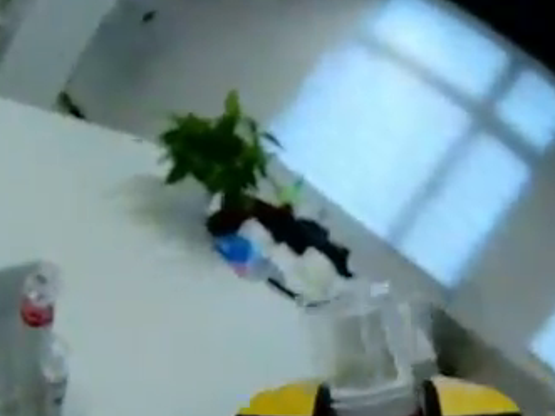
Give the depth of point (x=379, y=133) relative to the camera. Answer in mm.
2242mm from the camera.
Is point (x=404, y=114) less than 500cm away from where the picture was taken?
Yes.
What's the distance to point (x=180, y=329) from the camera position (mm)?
That's 605mm.
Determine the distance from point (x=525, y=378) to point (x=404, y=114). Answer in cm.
Just about 198.7cm.
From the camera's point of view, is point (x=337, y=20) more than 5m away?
No.
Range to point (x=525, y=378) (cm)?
Approximately 174.1cm.
